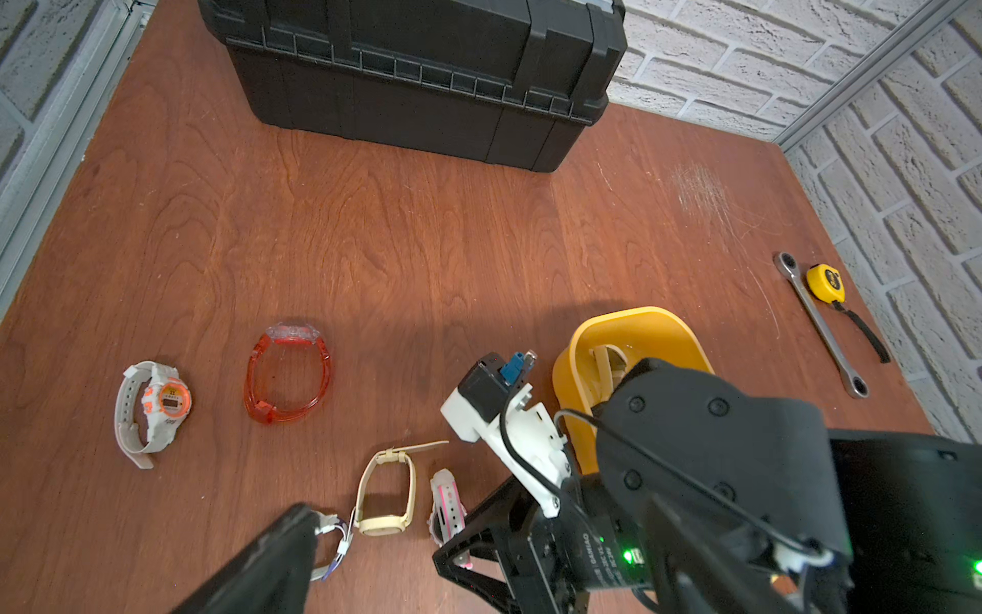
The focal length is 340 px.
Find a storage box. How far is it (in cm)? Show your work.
Location: (478, 80)
Endpoints: (242, 85), (606, 85)
Span in pixels = 606 - 242 = 364 px
Real span ~ 38.8 cm
Depth = focal length * real span / span in pixels = 340 * 38.8 / 364 = 36.2 cm
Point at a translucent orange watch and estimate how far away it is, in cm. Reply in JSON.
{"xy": [284, 335], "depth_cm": 29.0}
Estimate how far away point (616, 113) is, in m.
0.606
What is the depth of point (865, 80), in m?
0.620
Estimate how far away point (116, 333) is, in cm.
28.1
